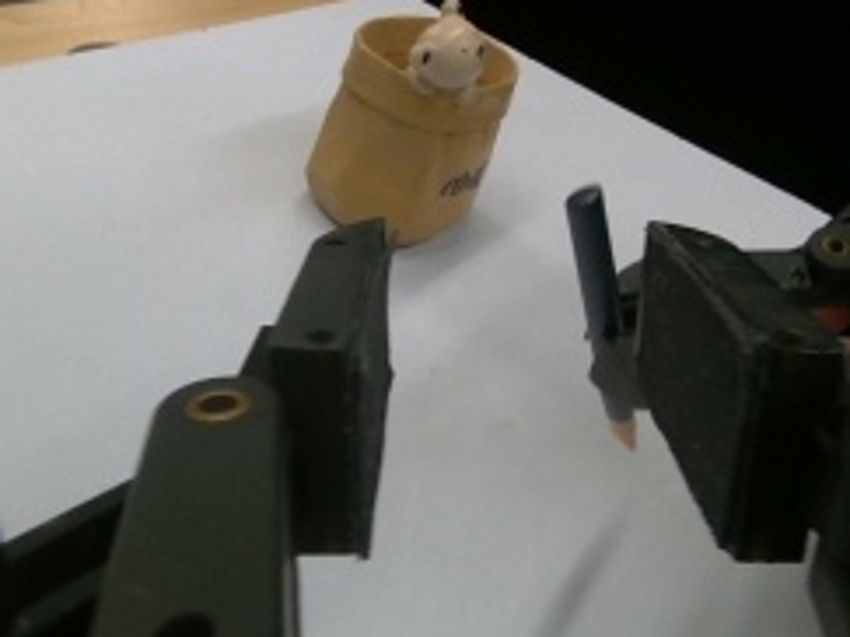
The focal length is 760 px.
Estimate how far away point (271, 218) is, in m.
0.33
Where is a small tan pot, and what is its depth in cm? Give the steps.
Location: (400, 152)
Opposite edges: (334, 102), (488, 159)
Apparent span = √((488 - 334)² + (159 - 102)²) = 164 px
Physical span ≈ 7.0 cm
Distance from the camera = focal length · physical span / apparent span = 760 · 7.0 / 164 = 32.4 cm
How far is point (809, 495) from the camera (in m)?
0.08
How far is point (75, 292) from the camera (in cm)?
27.0
